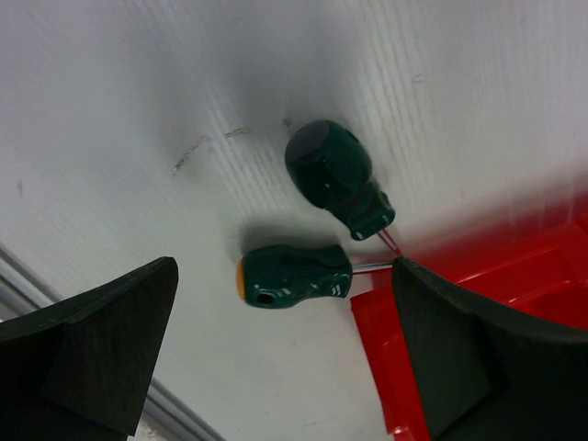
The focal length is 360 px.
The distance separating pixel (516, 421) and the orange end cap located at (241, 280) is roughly 5.2 inches.
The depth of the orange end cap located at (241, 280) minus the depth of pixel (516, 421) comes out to 4.4 inches.
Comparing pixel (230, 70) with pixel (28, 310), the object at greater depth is pixel (28, 310).
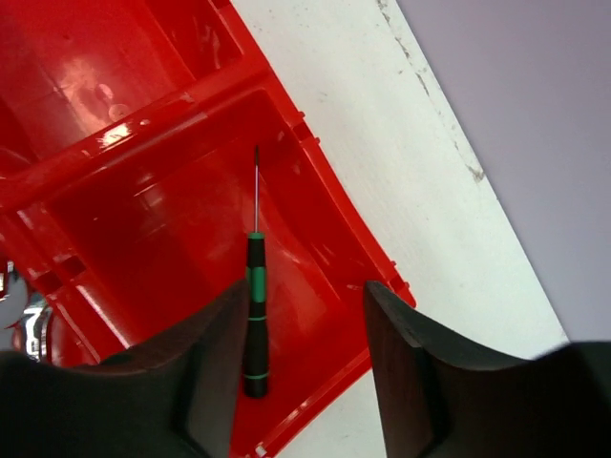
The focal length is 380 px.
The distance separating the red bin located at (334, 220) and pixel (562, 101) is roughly 6.7 inches.
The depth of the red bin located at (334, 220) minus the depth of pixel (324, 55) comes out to -2.7 inches.
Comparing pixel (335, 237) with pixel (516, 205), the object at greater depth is pixel (516, 205).
